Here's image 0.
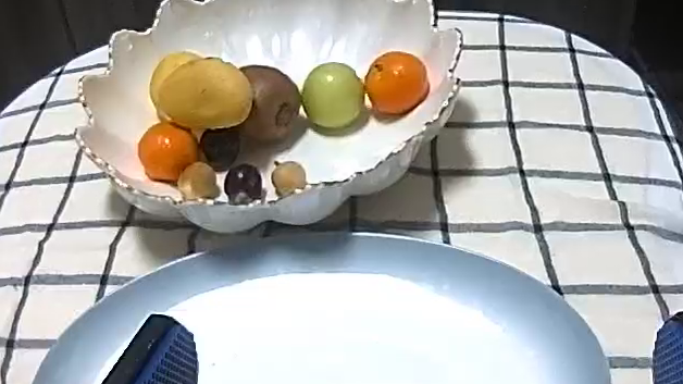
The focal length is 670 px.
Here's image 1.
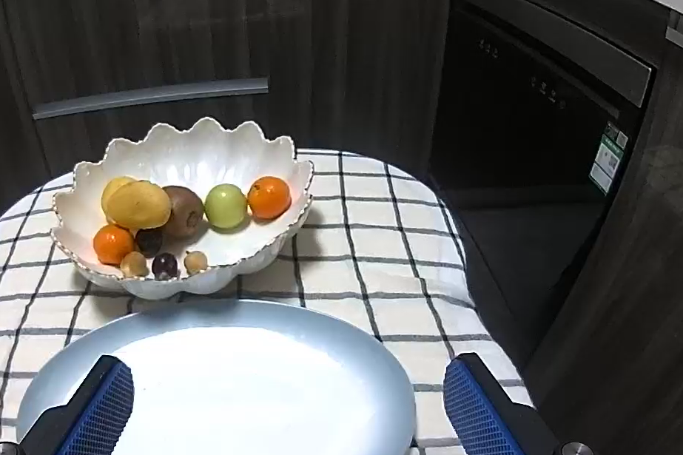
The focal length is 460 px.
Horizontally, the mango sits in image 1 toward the left.
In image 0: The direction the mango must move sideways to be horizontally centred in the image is right.
